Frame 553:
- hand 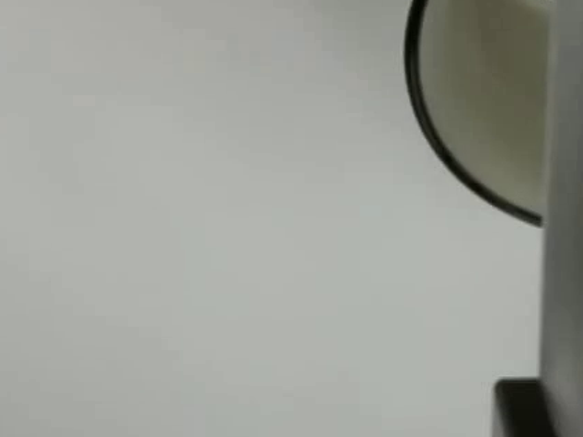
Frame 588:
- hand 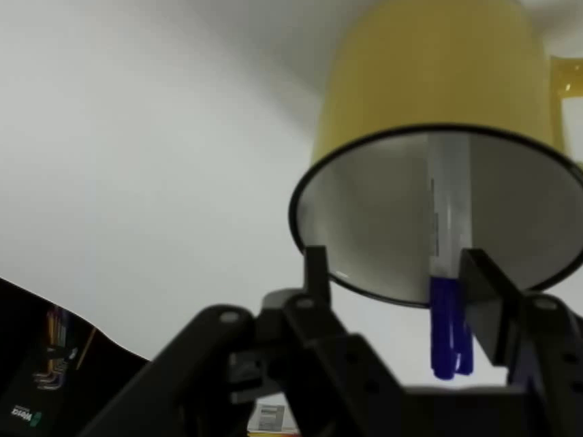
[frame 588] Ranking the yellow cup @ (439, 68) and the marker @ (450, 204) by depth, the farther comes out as the marker.
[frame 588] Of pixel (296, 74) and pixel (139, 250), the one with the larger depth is pixel (139, 250).
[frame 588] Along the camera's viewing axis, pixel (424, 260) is 0.20 m out.
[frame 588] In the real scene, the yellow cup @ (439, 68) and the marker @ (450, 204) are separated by 0.05 m, point to point.
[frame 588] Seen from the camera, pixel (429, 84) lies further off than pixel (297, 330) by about 0.03 m.
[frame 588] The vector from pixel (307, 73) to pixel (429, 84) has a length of 0.09 m.
